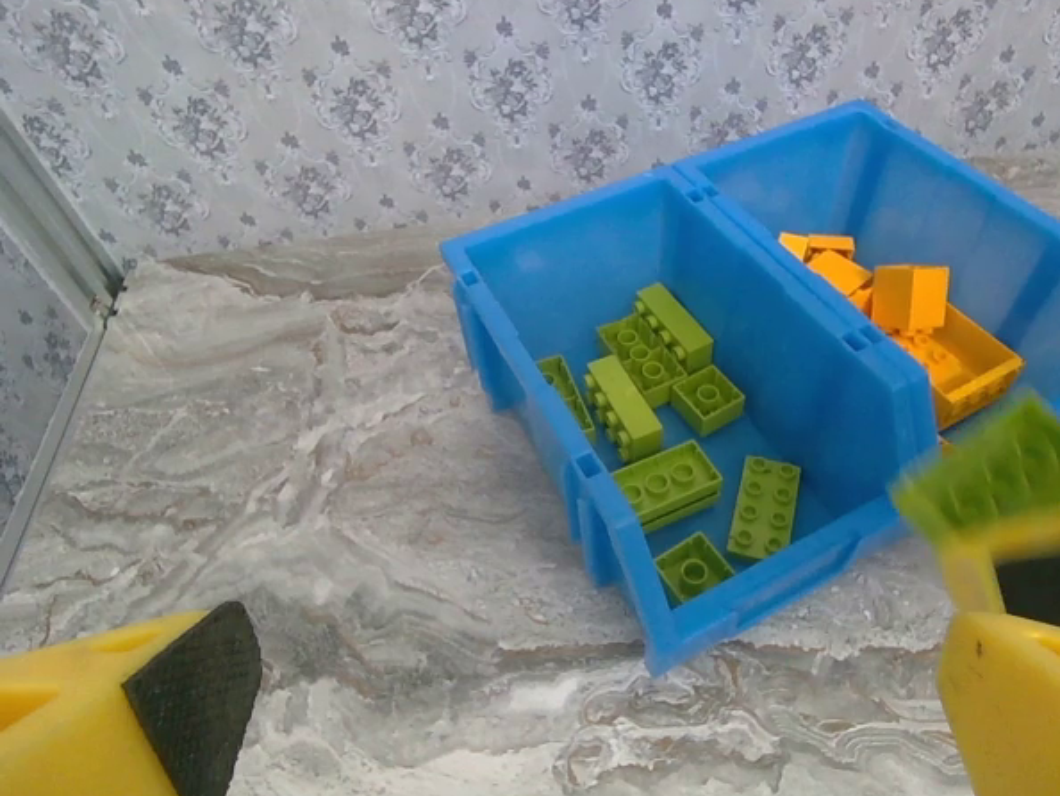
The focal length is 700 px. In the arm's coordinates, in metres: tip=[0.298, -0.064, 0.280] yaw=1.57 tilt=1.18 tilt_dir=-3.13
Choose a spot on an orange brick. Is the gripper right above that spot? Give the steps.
Orange brick: at (910, 293)
Where the gripper would land: below the image
Error right in the image ≈ 0.195 m
Error up in the image ≈ 0.303 m
Image right, in the arm's axes = (cos(yaw), sin(yaw)) = (cos(1.57), sin(1.57)) = (0.001, 1.000)
Image up, in the arm's axes = (-sin(yaw), cos(yaw)) = (-1.000, 0.001)
Move = error right × image right + error up × image up = 0.195 × (0.001, 1.000) + 0.303 × (-1.000, 0.001) = (-0.303, 0.195) m
New position = tip + move = (0.298, -0.064) + (-0.303, 0.195) = (-0.005, 0.131) m
Distance to move = √((-0.303)² + 0.195²) = 0.360 m
Lined up (within 0.02 m)? 0.360 ≥ 0.02, so no
